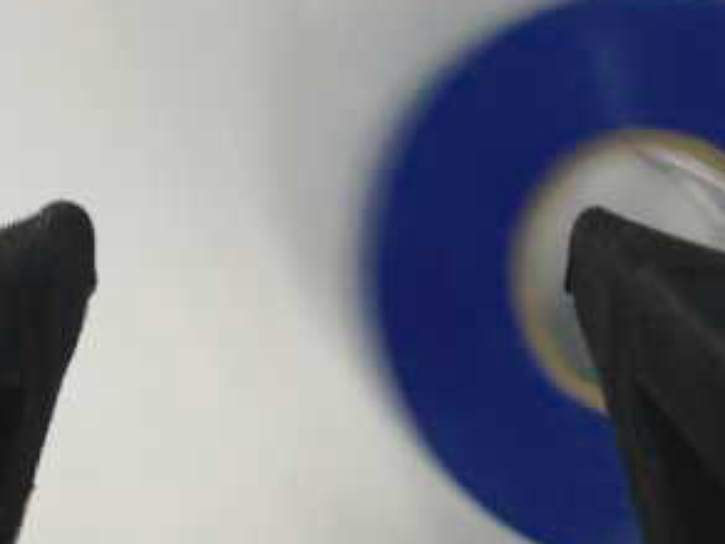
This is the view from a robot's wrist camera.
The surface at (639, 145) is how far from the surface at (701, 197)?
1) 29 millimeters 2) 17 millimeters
2) 17 millimeters
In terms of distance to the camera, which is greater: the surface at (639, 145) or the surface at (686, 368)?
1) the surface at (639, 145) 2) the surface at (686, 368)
1) the surface at (639, 145)
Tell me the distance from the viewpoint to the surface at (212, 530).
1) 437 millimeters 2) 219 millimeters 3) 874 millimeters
2) 219 millimeters
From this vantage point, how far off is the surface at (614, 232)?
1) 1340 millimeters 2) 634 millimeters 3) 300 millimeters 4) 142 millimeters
4) 142 millimeters
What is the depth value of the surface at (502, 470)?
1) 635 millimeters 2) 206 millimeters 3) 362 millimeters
2) 206 millimeters
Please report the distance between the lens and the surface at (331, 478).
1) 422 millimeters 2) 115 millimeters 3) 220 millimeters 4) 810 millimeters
3) 220 millimeters
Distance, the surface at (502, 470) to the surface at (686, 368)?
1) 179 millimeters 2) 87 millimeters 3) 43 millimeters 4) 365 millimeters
2) 87 millimeters
